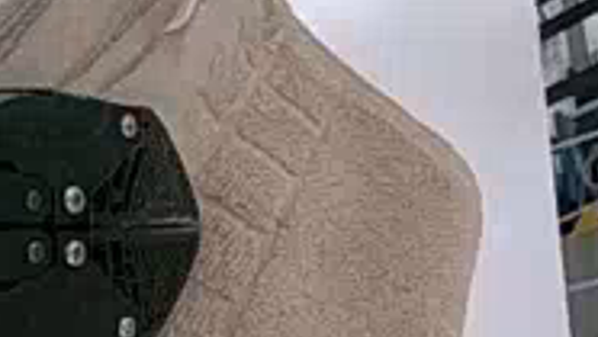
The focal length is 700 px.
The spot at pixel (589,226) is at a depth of 238.0 centimeters.
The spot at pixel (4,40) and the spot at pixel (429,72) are 27.9 centimeters apart.
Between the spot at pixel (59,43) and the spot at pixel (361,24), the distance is 21.1 centimeters.
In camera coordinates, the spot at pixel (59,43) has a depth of 23.8 centimeters.
